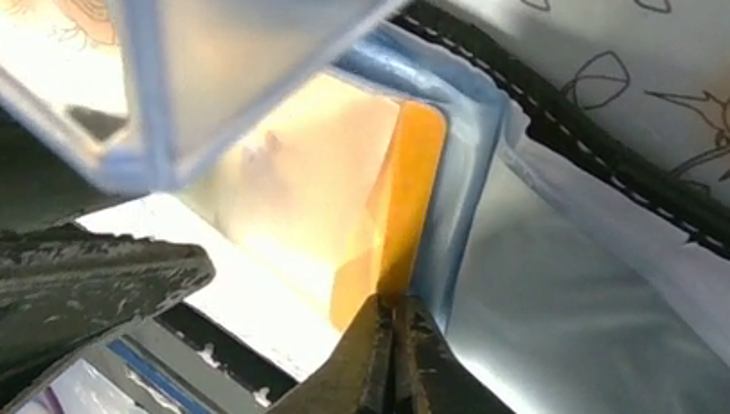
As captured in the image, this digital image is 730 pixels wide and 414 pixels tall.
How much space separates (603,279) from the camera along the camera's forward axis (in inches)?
4.29

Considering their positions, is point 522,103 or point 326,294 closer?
point 522,103

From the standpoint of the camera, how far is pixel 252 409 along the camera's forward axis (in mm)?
286

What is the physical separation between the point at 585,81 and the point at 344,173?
49 mm

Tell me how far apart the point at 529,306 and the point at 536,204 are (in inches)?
0.82

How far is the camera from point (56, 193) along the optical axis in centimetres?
14.7

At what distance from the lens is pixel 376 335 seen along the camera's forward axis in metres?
0.12

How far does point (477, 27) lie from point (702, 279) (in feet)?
0.14

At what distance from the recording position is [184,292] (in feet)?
0.48

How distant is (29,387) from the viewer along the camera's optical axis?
140 mm

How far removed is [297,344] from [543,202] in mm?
125

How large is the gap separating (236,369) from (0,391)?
0.14 meters

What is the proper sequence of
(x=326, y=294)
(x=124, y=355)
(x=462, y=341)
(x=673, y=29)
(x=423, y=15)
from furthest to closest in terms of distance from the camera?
(x=124, y=355) > (x=326, y=294) > (x=462, y=341) > (x=423, y=15) > (x=673, y=29)

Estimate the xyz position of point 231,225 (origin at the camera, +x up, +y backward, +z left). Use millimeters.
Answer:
(-4, -176, 30)

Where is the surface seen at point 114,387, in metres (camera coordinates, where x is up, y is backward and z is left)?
(-0.095, -0.412, 0.131)

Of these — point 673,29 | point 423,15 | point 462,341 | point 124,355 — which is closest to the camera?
point 673,29

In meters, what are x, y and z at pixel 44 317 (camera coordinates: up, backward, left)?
(-0.018, -0.127, 0.052)

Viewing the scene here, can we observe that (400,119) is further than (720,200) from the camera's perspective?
Yes

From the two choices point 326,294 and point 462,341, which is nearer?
point 462,341

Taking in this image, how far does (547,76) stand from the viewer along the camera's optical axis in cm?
10.0

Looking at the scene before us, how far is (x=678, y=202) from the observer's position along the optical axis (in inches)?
3.75

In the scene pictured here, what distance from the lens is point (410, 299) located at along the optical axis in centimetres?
13.6
